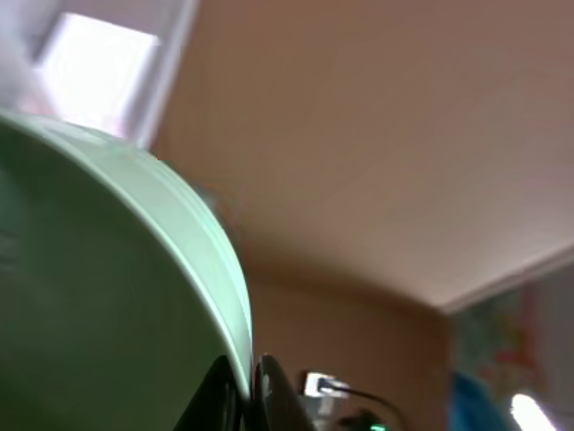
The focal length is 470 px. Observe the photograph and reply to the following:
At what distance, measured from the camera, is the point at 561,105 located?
568mm

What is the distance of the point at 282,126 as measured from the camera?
0.69 m

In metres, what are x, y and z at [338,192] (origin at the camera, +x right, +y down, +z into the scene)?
(0.089, -0.041, 0.840)

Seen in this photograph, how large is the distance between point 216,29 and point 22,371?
0.48m

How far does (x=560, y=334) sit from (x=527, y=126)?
2.47 metres

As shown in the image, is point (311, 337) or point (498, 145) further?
point (311, 337)

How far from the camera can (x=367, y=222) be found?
0.93 m

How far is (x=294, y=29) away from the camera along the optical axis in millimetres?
516

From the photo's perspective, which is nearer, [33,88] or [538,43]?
[33,88]

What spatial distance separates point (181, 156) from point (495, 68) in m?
0.51

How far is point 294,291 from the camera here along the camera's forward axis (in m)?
1.32

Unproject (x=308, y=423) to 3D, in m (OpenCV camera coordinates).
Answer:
(0.003, 0.030, 0.066)

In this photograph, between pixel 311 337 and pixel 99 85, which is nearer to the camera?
pixel 99 85

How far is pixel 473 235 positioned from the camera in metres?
0.91

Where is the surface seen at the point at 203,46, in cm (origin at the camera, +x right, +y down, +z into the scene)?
(-10.3, -20.8, 56.3)

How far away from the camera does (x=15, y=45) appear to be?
0.27 meters

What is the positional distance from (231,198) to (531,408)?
2259 mm

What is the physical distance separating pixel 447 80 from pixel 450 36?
0.223ft

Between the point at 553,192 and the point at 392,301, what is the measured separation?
0.65m

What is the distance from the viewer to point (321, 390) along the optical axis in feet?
2.21

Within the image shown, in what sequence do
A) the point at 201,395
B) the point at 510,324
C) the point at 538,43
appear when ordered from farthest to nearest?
1. the point at 510,324
2. the point at 538,43
3. the point at 201,395

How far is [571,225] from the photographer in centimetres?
81.5

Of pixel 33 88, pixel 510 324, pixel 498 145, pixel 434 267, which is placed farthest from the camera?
pixel 510 324
